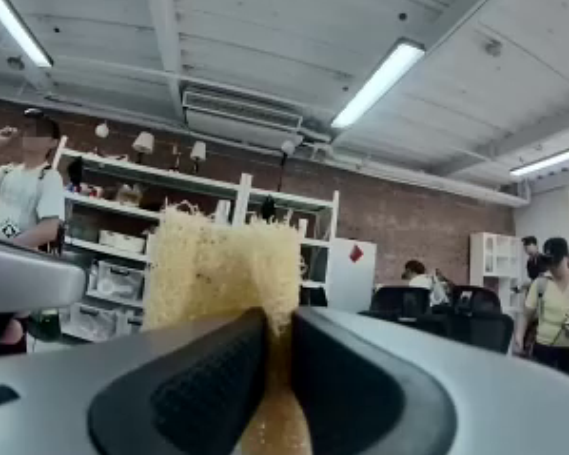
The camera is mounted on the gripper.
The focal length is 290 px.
Tell me how far it is between the point at column 347, row 160 and the point at column 231, row 185. I need it in m. Number only.
1.47

Distance, the sponge located at column 217, row 273 to the point at column 459, row 94 (m)? Number only.
2.92

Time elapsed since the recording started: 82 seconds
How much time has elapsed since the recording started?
82 seconds

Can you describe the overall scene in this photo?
The photo shows an indoor room with a brick wall, a white ceiling with long lights, and white shelves filled with bins and other items. Several people are in the background, along with some dark chairs. In the foreground, two dark-padded gripper jaws are around a rough yellowish object.

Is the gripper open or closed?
It is closed on a yellowish object.

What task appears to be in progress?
The gripper seems to be picking up or holding a rough, yellowish, sponge-like object.

